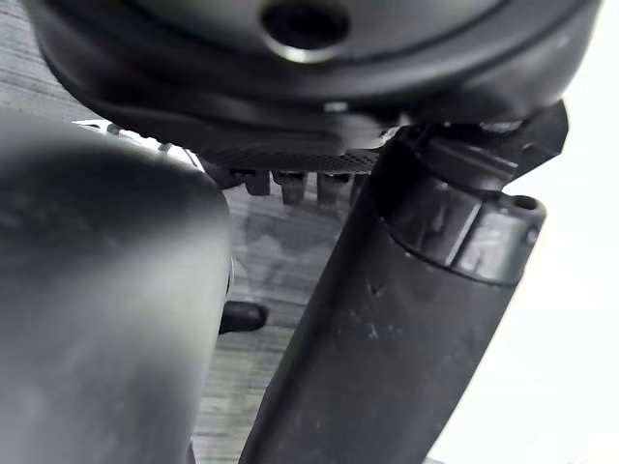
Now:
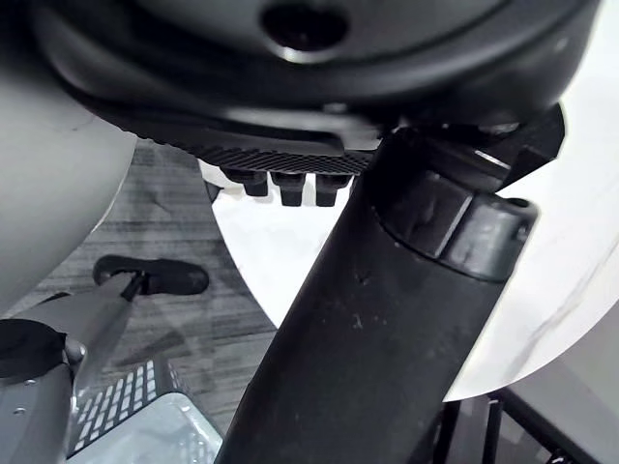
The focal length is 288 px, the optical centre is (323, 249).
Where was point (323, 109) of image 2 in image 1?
on the gripper
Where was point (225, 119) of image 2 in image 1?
on the gripper
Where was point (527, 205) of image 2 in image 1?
on the gripper
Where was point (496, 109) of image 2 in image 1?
on the gripper
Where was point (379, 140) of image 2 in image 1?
on the gripper
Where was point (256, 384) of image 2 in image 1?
on the gripper
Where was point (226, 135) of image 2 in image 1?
on the gripper
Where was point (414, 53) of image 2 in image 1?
on the gripper
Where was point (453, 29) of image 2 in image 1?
on the gripper
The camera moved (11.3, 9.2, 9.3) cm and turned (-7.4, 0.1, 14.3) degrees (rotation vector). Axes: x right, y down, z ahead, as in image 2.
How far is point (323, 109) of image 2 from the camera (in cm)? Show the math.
Same point in image 1: it moves with the camera, so can't triangulate
Depth by eye ≈ 4.5 cm
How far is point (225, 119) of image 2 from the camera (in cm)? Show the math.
Same point in image 1: it moves with the camera, so can't triangulate
Depth by eye ≈ 4.8 cm
